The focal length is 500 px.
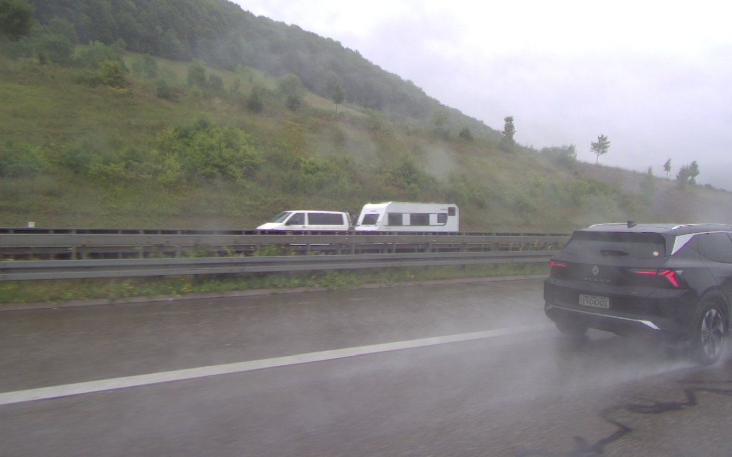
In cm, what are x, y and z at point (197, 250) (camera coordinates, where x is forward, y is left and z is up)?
(981, 337, -42)

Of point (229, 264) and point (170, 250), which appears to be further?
point (170, 250)

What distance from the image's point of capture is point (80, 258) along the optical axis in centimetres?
837

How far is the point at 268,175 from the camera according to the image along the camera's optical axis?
38.8 m

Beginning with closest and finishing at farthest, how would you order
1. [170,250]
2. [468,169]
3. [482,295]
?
[482,295] < [170,250] < [468,169]

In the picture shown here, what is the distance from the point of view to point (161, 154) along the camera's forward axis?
1424 inches

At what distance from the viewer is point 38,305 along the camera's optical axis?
7.97 m

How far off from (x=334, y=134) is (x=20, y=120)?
2960cm

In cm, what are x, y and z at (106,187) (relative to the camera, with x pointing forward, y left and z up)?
(3103, 1662, 256)

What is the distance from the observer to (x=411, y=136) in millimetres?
65934

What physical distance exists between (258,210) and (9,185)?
1458 cm

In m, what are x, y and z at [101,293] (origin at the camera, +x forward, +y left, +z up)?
(8.57, 4.66, -1.10)

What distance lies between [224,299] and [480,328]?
623 cm

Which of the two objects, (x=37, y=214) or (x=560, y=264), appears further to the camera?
(x=37, y=214)

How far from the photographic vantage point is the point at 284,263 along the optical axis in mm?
10548

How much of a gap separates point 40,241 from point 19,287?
783mm

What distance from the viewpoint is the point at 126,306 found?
8826 mm

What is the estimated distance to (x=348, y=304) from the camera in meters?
11.4

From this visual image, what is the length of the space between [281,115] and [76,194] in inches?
1209

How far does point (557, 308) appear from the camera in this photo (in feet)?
15.7

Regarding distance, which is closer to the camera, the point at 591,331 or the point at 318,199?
the point at 591,331

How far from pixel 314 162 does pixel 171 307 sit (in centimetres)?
3420

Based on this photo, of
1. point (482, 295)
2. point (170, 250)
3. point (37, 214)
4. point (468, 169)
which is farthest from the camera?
point (468, 169)
